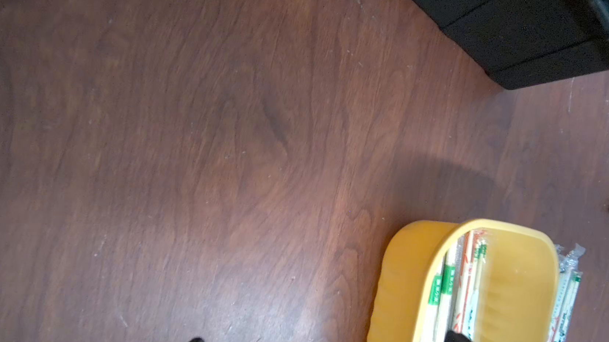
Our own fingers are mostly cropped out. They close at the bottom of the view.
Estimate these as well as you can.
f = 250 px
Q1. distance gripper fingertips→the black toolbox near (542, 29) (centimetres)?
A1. 24.0 cm.

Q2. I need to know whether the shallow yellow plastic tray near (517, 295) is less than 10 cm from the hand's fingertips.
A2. No.

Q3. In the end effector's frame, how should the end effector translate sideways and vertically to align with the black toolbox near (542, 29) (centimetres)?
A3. 15.3 cm right, then 11.1 cm up.

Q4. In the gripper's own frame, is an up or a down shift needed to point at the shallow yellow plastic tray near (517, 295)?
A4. Down.

